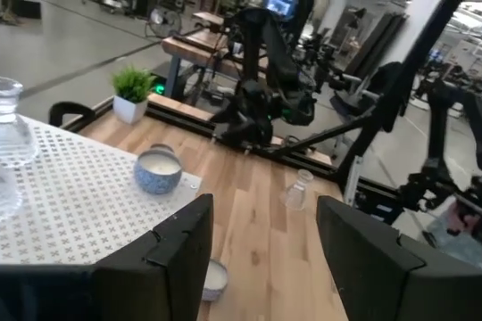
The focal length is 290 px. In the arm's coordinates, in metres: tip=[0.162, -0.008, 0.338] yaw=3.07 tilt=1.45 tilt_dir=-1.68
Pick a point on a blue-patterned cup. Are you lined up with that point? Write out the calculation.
Blue-patterned cup: pixel (158, 170)
Spot straight below the gripper: below the image
Offset right in the image ~ -0.077 m
Offset up in the image ~ 0.238 m
Image right, in the arm's axes = (cos(yaw), sin(yaw)) = (cos(3.07), sin(3.07)) = (-0.997, 0.072)
Image up, in the arm's axes = (-sin(yaw), cos(yaw)) = (-0.072, -0.997)
Move = offset right * image right + offset up * image up = -0.077 * (-0.997, 0.072) + 0.238 * (-0.072, -0.997) = (0.060, -0.243) m
Goal = tip + move = (0.162, -0.008) + (0.060, -0.243) = (0.222, -0.251) m
Length of the move = sqrt(0.060**2 + (-0.243)**2) = 0.250 m
Lined up (within 0.02 m)? 0.250 >= 0.02, so no
